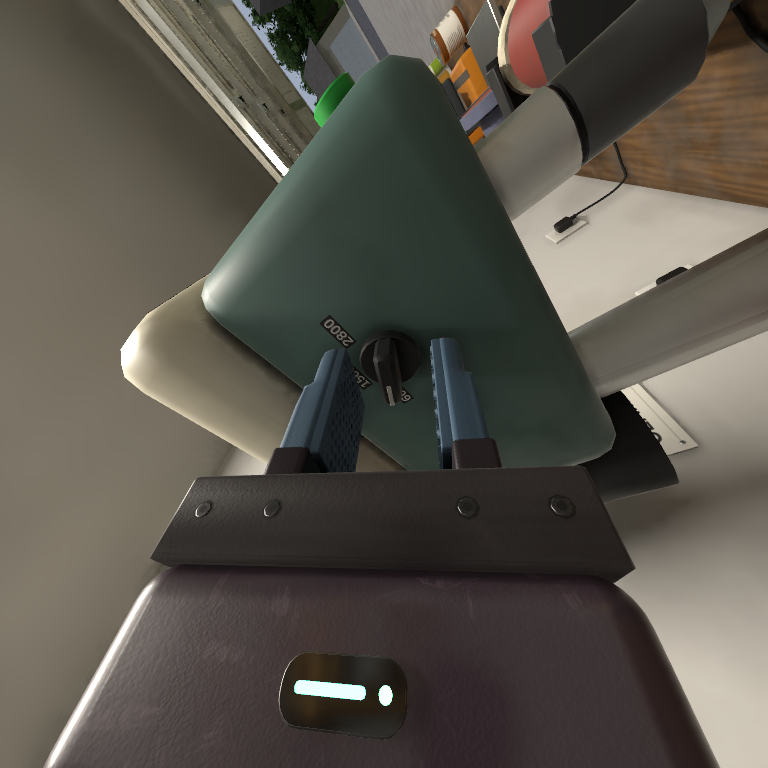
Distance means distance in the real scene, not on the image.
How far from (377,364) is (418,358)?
0.089ft

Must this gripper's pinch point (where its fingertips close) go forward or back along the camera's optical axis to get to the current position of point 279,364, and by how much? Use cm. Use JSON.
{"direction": "forward", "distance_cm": 3.6}

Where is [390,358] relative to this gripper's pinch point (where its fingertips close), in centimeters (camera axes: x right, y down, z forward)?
(-0.2, -0.8, -0.2)

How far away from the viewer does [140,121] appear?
2613 mm

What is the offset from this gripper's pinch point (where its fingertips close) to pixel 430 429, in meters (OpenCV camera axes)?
(0.027, 0.034, 0.062)

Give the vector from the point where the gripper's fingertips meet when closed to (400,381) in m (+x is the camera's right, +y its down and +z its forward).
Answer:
(0.004, 0.002, 0.017)

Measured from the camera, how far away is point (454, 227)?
0.115m

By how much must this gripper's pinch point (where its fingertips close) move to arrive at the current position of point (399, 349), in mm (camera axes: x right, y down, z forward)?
(3, -14, 13)

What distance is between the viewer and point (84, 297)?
157.7 centimetres

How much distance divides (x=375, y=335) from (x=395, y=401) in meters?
0.035

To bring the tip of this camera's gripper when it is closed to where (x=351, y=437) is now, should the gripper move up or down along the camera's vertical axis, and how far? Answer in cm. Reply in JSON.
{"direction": "down", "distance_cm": 2.5}

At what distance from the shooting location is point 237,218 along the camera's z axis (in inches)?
120.92

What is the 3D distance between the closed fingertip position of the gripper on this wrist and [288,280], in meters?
0.067

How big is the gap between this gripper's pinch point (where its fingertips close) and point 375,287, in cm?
4.2

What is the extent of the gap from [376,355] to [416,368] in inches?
1.19

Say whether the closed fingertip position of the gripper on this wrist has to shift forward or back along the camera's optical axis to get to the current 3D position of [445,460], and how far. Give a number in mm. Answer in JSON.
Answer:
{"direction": "back", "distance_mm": 49}

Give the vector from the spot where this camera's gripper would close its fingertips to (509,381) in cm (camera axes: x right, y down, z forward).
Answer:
(6.7, 0.2, 3.2)

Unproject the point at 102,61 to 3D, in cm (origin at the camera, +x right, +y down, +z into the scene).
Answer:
(-255.9, -293.1, 260.1)

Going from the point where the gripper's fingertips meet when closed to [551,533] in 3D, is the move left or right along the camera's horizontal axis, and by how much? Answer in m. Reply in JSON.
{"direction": "right", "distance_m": 0.026}

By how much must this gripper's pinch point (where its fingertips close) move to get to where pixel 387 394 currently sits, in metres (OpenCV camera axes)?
(-0.003, 0.009, 0.010)
